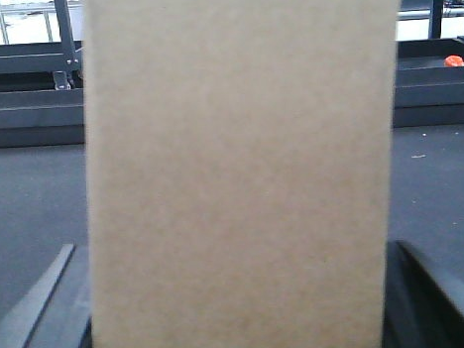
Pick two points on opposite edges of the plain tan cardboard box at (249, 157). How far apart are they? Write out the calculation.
Real span ≈ 5.0 cm
Edge pixels: (86, 157), (390, 157)
Span in pixels = 390 − 86 = 304 px
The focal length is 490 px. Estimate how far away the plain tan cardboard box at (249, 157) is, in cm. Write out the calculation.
Distance from the camera = focal length × real span / span in pixels = 490 × 5.0 / 304 = 8.1 cm
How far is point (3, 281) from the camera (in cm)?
58.9
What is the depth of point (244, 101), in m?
0.075
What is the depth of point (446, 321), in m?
0.078
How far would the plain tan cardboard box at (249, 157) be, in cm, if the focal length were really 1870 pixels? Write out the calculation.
Distance from the camera = focal length × real span / span in pixels = 1870 × 5.0 / 304 = 30.8 cm
